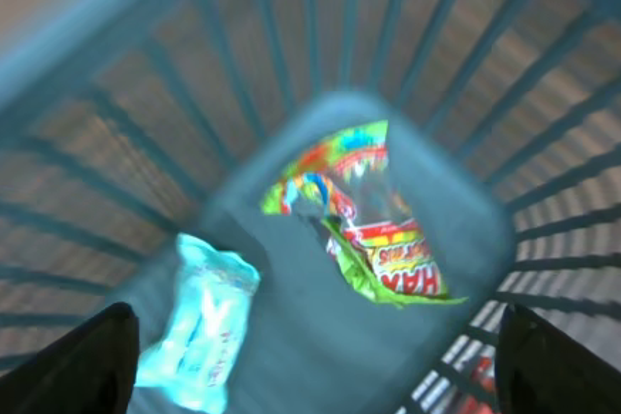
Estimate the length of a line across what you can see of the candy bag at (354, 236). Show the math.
Actual span ≈ 14.5 cm
Endpoints: (316, 145), (381, 302)
Span in the image = sqrt((381 - 316)^2 + (302 - 145)^2) = 170 px
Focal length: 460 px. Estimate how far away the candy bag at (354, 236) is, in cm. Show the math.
Depth = focal length * actual span / span in the image = 460 * 14.5 / 170 = 39.2 cm
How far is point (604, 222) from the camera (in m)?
0.28
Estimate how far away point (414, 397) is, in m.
0.34
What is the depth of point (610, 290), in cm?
23.9
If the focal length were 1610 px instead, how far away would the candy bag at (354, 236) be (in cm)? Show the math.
Depth = focal length * actual span / span in the image = 1610 * 14.5 / 170 = 137.3 cm
